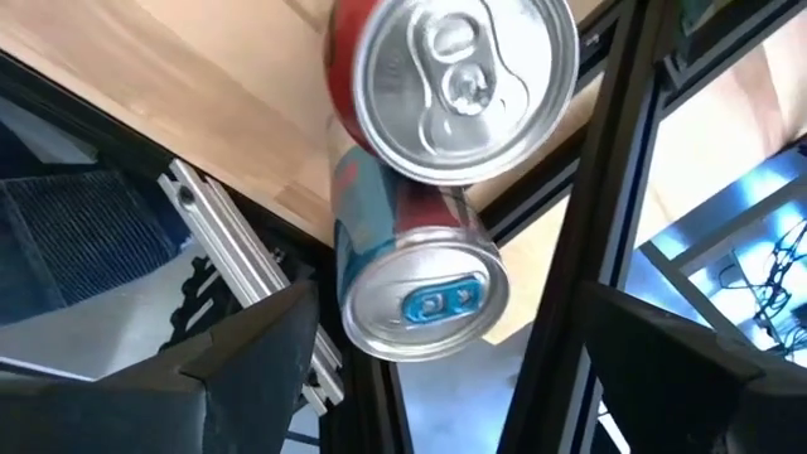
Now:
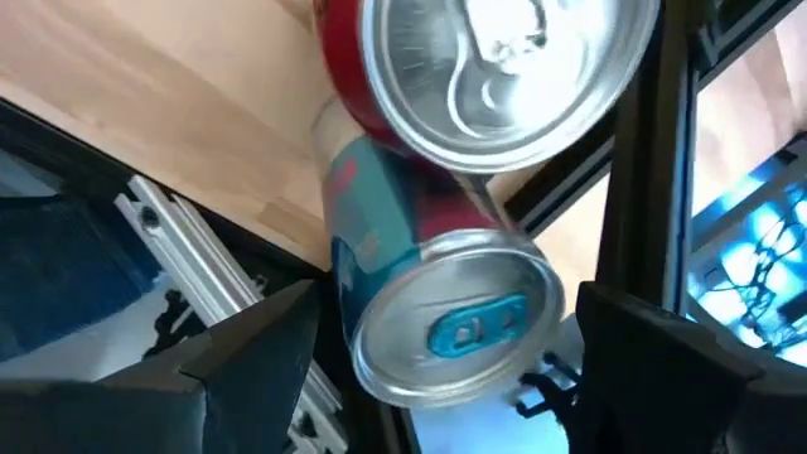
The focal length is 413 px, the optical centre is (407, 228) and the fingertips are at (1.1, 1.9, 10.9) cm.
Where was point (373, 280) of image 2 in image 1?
[361, 259]
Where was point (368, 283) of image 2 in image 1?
[357, 261]
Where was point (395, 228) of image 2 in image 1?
[380, 221]
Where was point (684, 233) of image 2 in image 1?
[624, 245]
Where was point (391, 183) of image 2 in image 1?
[384, 183]
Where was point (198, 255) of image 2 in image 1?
[226, 230]
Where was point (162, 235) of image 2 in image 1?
[195, 210]
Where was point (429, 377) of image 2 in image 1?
[404, 338]
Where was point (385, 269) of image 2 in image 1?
[370, 252]
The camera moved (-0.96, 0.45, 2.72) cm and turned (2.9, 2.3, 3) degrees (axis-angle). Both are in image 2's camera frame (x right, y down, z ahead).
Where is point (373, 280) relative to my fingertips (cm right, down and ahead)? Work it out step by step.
Same point in image 1: (361, 259)
Lens distortion: small
With the camera's turn undone = (361, 259) rotated by (-2.9, -2.3, -3) degrees = (346, 283)
Shift in x = 346 − 373 = -27 px
Pixels from centre = 346 − 407 = -61 px
Depth = (focal length × move right − pixels from centre × move ahead) / shift = (413 × (-0.96) − (-61) × 2.72) / (-27) = (-396.48 − (-165.92)) / (-27) = -230.56 / (-27) = 8.5 cm
Right of the camera = (x − centre x) × depth / focal length = (373 − 407) × 8.5 / 413 = -0.7 cm
Down from the camera = (y − centre y) × depth / focal length = (280 − 228) × 8.5 / 413 = 1.1 cm
Offset = (right, down, depth) − fingertips = (-0.7, 1.1, 8.5) − (1.1, 1.9, 10.9) = (-1.8, -0.8, -2.4) cm
Between the fingers? maybe
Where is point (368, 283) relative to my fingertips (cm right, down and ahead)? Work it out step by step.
Same point in image 1: (357, 261)
Lens distortion: small
With the camera's turn undone = (357, 261) rotated by (-2.9, -2.3, -3) degrees = (342, 285)
Shift in x = 342 − 368 = -26 px
Pixels from centre = 342 − 407 = -65 px
Depth = (focal length × move right − pixels from centre × move ahead) / shift = (413 × (-0.96) − (-65) × 2.72) / (-26) = (-396.48 − (-176.8)) / (-26) = -219.68 / (-26) = 8.4 cm
Right of the camera = (x − centre x) × depth / focal length = (368 − 407) × 8.4 / 413 = -0.8 cm
Down from the camera = (y − centre y) × depth / focal length = (283 − 228) × 8.4 / 413 = 1.1 cm
Offset = (right, down, depth) − fingertips = (-0.8, 1.1, 8.4) − (1.1, 1.9, 10.9) = (-1.9, -0.8, -2.5) cm
Between the fingers? maybe
